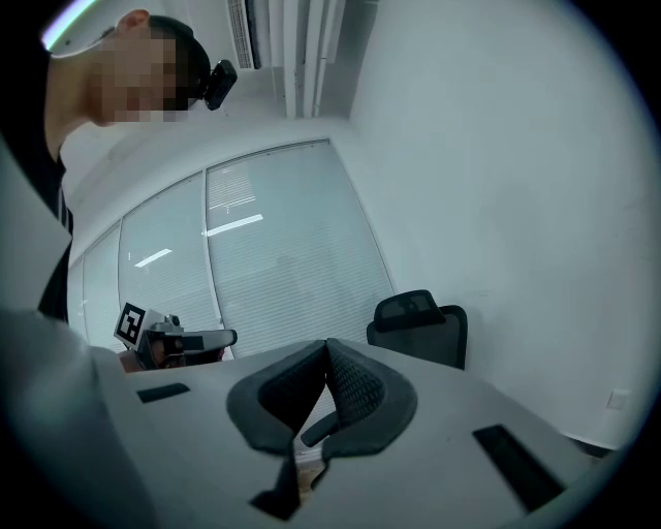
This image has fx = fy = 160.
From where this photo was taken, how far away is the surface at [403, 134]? ~769mm
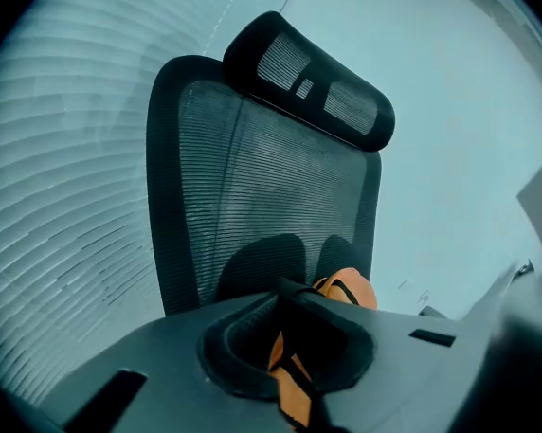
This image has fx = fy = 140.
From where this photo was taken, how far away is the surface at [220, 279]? ~170mm
